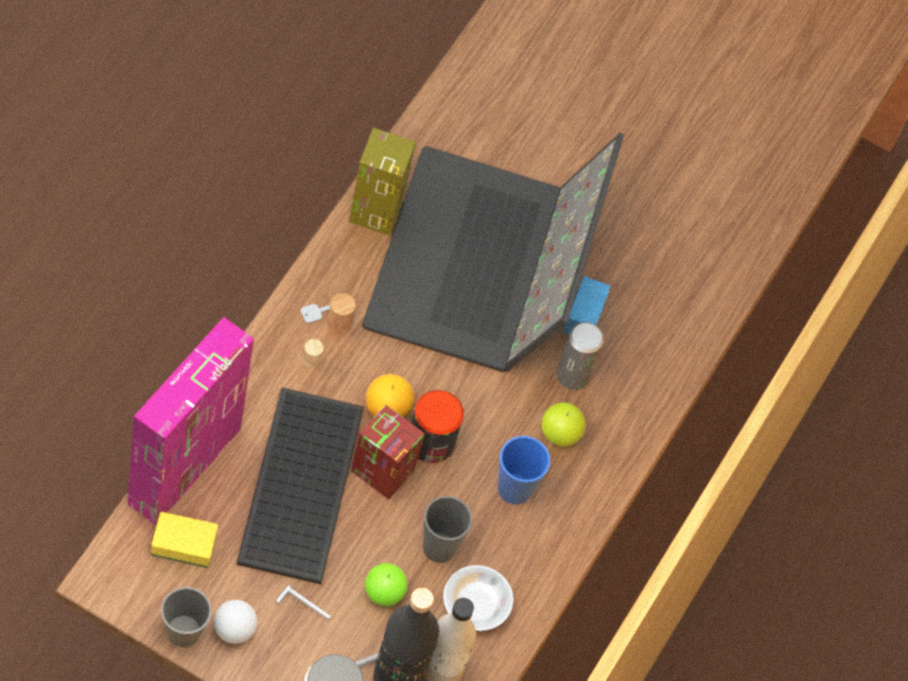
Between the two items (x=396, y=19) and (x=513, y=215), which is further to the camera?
(x=396, y=19)

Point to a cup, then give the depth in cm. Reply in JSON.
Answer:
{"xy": [445, 528], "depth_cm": 462.5}

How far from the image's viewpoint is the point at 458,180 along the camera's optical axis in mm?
4922

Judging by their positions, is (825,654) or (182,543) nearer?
(182,543)

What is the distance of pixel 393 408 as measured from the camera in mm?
4666

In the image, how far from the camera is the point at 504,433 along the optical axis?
15.536 ft

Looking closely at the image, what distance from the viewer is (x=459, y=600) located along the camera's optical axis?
434.5cm

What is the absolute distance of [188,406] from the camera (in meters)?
4.36

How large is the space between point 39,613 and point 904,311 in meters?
1.73

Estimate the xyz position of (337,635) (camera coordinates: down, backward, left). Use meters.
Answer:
(0.435, -4.546, 0.173)

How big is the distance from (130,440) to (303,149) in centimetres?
69.2

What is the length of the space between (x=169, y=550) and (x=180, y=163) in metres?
1.38

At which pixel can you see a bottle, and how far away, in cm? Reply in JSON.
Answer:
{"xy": [409, 641], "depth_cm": 433.2}

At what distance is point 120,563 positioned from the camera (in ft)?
14.95

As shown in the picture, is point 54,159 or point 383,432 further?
point 54,159

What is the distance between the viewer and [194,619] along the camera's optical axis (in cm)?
452.5

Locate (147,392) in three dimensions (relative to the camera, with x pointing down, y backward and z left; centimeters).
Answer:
(9.3, -553.3, 55.2)

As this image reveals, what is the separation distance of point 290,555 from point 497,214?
0.69m

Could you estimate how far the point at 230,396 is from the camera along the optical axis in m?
4.50
